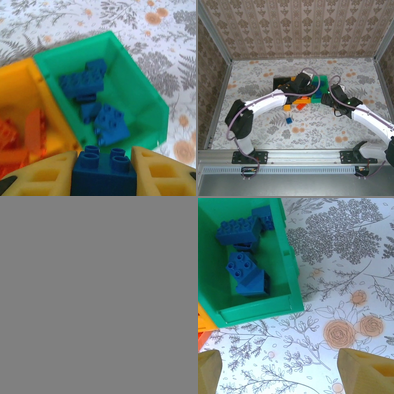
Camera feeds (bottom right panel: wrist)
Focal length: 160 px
How far sideways must you move the gripper to be aligned with the green container at (256, 314)?
=> Looks like 27 mm to the left.
How far to go forward till I'm level with the green container at (256, 314)?
=> 105 mm from the fingertips.
